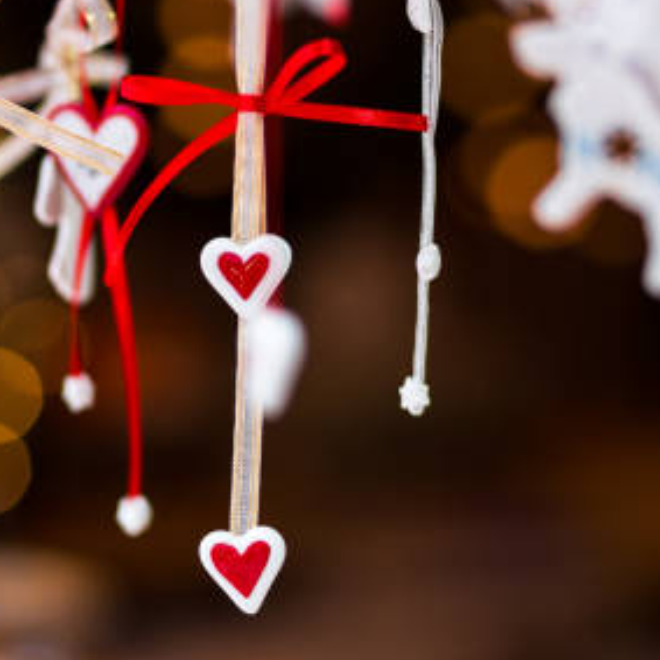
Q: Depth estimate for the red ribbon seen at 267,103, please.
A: 33.6 centimetres
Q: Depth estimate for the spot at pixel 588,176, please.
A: 42.4 centimetres
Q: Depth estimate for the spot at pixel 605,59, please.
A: 41.9 centimetres
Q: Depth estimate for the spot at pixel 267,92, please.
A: 33.9 centimetres
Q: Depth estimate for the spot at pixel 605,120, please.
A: 41.9 centimetres
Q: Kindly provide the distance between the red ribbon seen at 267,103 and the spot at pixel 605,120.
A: 11.2 centimetres
